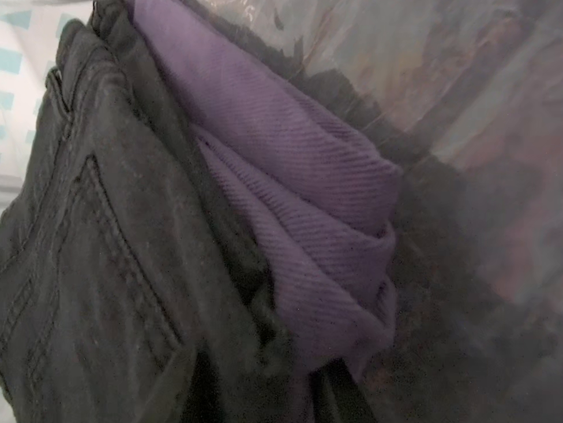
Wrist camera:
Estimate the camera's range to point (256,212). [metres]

0.103 metres.

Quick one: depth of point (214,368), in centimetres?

8.8 centimetres.

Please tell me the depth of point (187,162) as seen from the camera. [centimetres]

12.1 centimetres.

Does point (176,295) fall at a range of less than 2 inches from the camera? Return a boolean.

False

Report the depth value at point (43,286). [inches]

7.8 inches.

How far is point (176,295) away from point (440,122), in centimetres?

7.9 centimetres.

